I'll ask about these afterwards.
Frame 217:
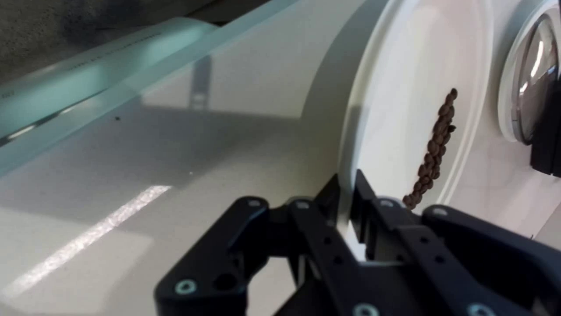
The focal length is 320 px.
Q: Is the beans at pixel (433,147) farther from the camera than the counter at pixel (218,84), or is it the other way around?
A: beans
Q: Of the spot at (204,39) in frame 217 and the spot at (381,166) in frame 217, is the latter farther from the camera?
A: yes
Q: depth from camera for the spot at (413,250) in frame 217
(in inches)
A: 3.6
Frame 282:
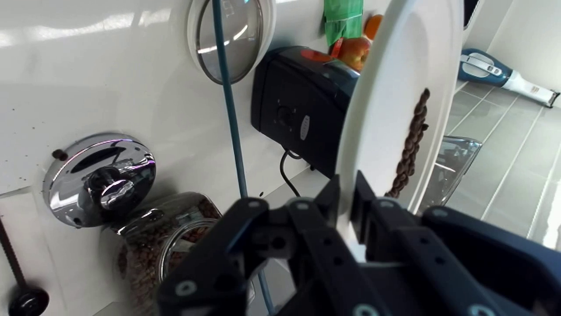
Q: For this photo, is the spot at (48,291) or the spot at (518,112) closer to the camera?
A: spot at (48,291)
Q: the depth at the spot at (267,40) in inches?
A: 19.1
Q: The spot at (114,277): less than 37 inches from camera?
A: yes
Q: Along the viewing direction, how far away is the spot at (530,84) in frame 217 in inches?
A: 13.9
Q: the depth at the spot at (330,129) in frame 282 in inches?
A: 17.9
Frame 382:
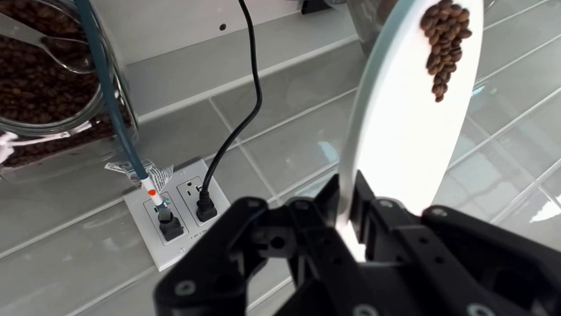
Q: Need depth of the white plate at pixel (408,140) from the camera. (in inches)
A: 8.7
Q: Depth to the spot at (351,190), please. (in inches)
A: 5.6
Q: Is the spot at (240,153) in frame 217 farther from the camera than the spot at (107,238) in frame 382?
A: no
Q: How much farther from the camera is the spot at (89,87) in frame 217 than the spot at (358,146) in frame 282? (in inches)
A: 1.1
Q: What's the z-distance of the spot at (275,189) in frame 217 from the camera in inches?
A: 7.6
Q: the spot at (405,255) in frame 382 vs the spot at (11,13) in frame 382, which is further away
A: spot at (11,13) in frame 382
